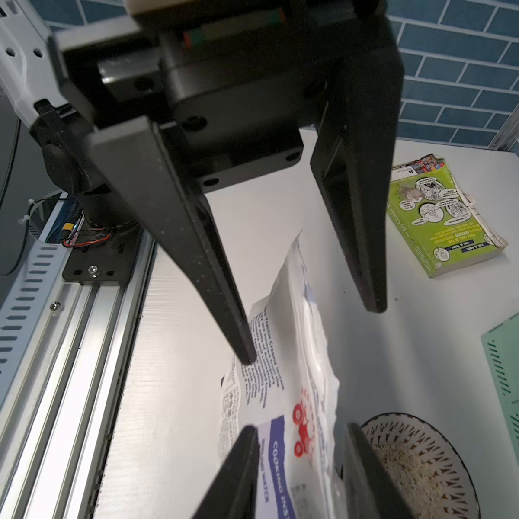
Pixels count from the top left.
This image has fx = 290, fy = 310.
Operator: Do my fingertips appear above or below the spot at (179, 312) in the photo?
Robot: The fingertips appear below the spot at (179, 312) in the photo.
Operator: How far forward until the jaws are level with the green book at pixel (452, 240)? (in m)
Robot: Approximately 0.346 m.
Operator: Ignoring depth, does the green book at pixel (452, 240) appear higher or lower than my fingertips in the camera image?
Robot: In the camera image, the green book at pixel (452, 240) appears higher than the fingertips.
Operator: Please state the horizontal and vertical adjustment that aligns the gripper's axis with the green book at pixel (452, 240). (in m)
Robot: Move the gripper 0.232 m to the right and 0.071 m down.
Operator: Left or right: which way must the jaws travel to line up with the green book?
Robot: Right, as far as I can tell.
